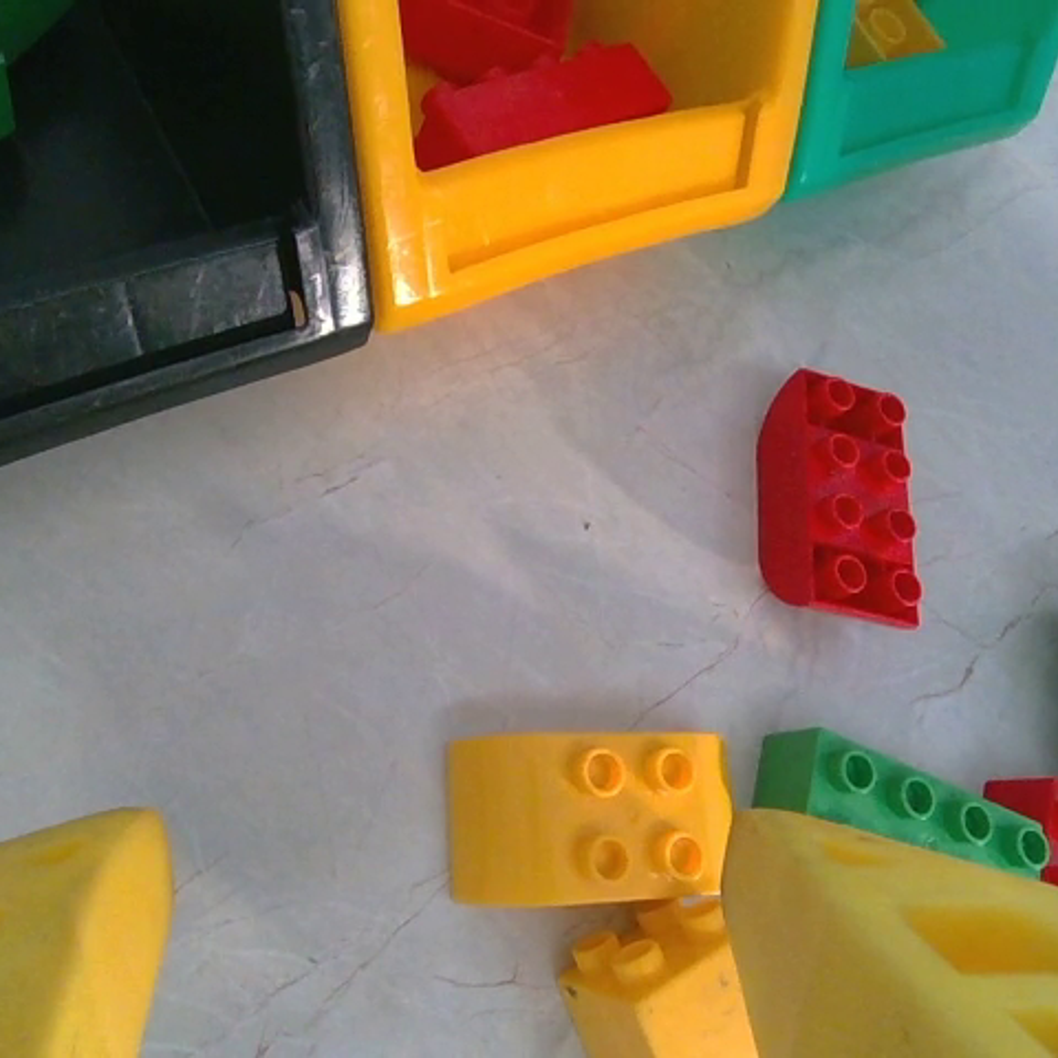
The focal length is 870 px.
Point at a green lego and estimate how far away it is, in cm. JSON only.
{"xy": [895, 805], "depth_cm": 18.4}
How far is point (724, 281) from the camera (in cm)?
24.8
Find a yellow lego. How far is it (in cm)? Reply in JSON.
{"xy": [591, 818], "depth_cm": 16.4}
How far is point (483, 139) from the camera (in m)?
0.189
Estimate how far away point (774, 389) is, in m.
0.241
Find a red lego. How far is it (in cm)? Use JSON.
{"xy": [840, 497], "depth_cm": 20.9}
